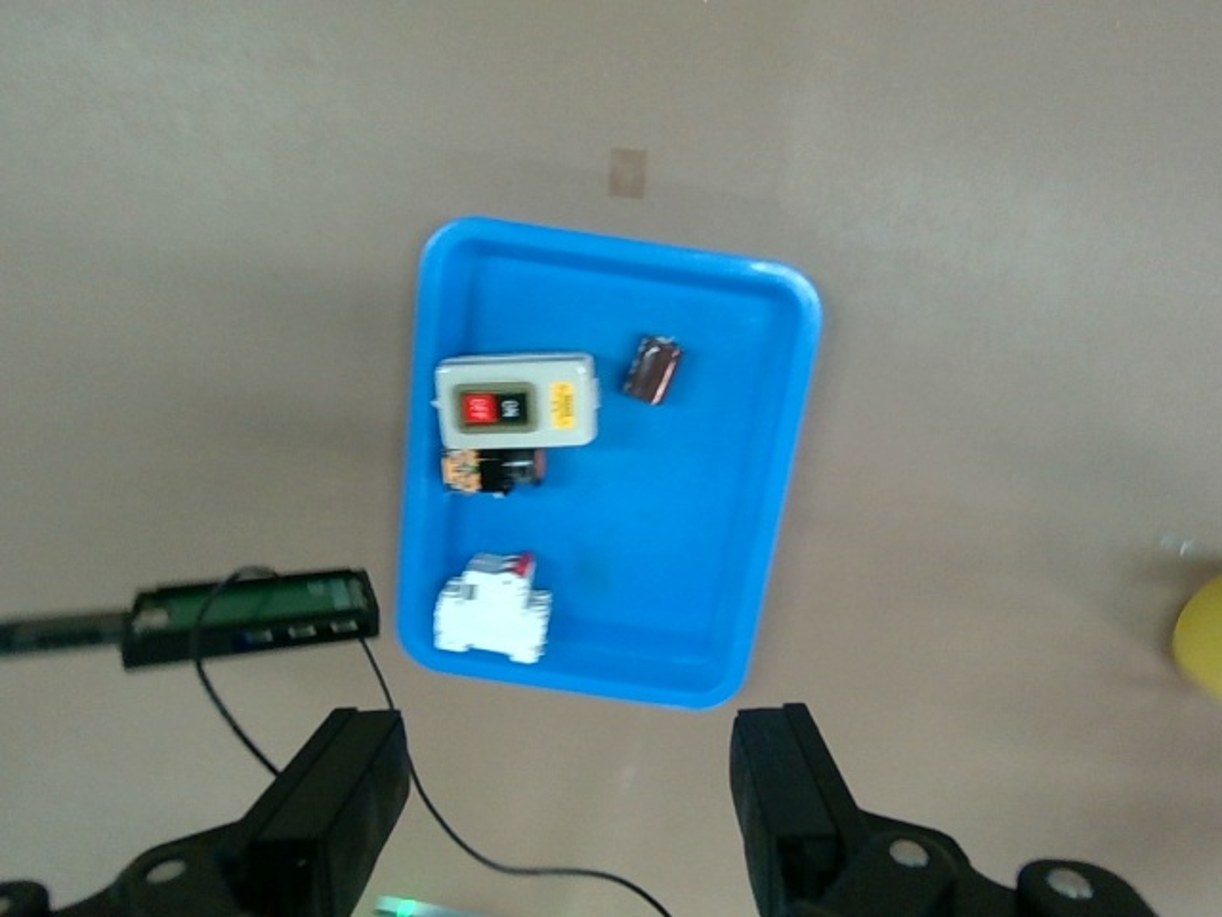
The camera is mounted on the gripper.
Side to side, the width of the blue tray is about 0.263 m.
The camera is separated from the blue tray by 0.552 m.
